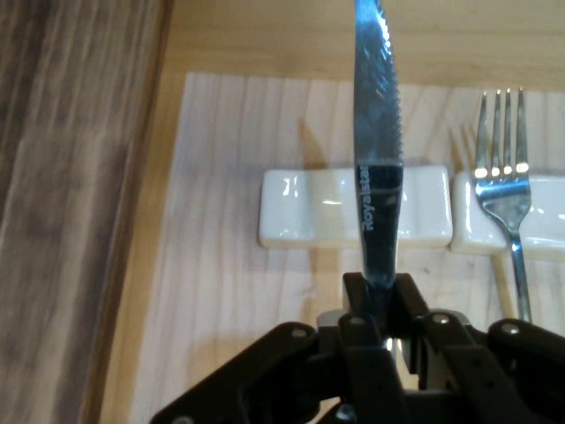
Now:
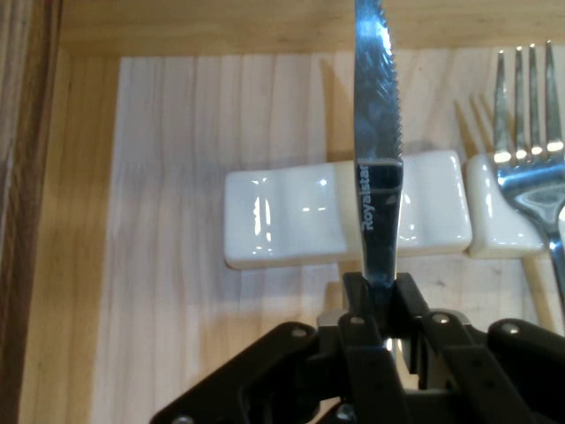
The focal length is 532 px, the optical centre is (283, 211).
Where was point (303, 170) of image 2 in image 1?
[326, 172]
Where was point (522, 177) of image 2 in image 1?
[495, 189]
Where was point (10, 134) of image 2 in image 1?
[131, 125]
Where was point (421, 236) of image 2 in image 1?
[413, 231]
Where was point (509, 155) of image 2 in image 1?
[486, 172]
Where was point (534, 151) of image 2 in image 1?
[506, 171]
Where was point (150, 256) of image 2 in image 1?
[198, 231]
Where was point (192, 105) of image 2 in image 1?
[239, 115]
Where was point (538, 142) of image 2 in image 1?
[509, 164]
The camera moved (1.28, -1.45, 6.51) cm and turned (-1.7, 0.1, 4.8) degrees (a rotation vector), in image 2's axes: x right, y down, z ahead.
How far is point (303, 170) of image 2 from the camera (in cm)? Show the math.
Same point in image 1: (326, 172)
Lens distortion: small
Without the rotation = (326, 172) rotated by (1.7, -0.1, -4.8) degrees = (321, 153)
Disparity in x = 321 - 303 = 18 px
Pixels from centre = 321 - 283 = 38 px
Depth = (focal length * move right - pixels from centre * move ahead) / disparity = (532 * 1.28 - 38 * 6.51) / 18 = (680.96 - 247.38) / 18 = 433.58 / 18 = 24.1 cm
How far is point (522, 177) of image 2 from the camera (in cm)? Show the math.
Same point in image 1: (495, 189)
Lens distortion: small
Without the rotation = (495, 189) rotated by (1.7, -0.1, -4.8) degrees = (491, 156)
Disparity in x = 491 - 522 = -31 px
Pixels from centre = 491 - 283 = 208 px
Depth = (focal length * move right - pixels from centre * move ahead) / disparity = (532 * 1.28 - 208 * 6.51) / (-31) = (680.96 - 1354.08) / (-31) = -673.12 / (-31) = 21.7 cm
